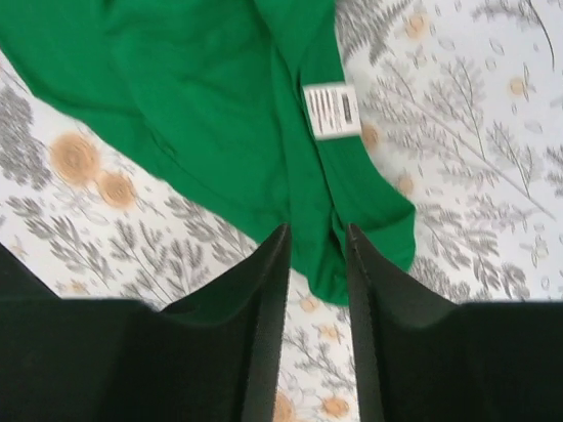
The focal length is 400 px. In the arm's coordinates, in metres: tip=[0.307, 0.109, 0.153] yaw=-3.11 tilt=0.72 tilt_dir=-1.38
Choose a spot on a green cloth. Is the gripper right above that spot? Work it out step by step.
Green cloth: at (180, 42)
Spot straight below the gripper: (343, 182)
Gap right in the picture: about -0.107 m
Gap up in the picture: about 0.089 m
Picture right, in the arm's axes = (cos(yaw), sin(yaw)) = (cos(-3.11), sin(-3.11)) = (-1.000, -0.032)
Picture up, in the arm's axes = (-sin(yaw), cos(yaw)) = (0.032, -1.000)
Move = gap right * picture right + gap up * picture up = -0.107 * (-1.000, -0.032) + 0.089 * (0.032, -1.000) = (0.110, -0.086) m
New position = tip + move = (0.307, 0.109) + (0.110, -0.086) = (0.417, 0.023) m
Distance to move = sqrt(0.110^2 + (-0.086)^2) = 0.140 m
Lined up (within 0.02 m)? 0.140 >= 0.02, so no
